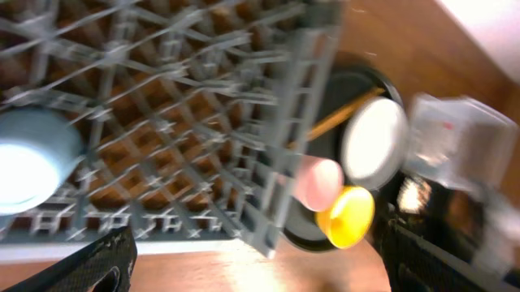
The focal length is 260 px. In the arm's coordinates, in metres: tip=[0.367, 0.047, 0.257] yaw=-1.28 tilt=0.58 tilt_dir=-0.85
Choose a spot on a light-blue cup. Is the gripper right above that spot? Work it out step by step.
Light-blue cup: pixel (41, 141)
Spot straight below the gripper: (148, 132)
Error right in the picture ≈ -0.086 m
Error up in the picture ≈ 0.014 m, after correcting for the viewing angle (in raw pixels, the point is below the landing spot)
Picture right, in the arm's axes = (cos(yaw), sin(yaw)) = (cos(-1.28), sin(-1.28)) = (0.287, -0.958)
Picture up, in the arm's axes = (-sin(yaw), cos(yaw)) = (0.958, 0.287)
Move = error right × picture right + error up × picture up = -0.086 × (0.287, -0.958) + 0.014 × (0.958, 0.287) = (-0.011, 0.086) m
Target = tip + move = (0.367, 0.047) + (-0.011, 0.086) = (0.356, 0.133) m
Distance to move = √((-0.011)² + 0.086²) = 0.087 m
Lined up (within 0.02 m)? 0.087 ≥ 0.02, so no
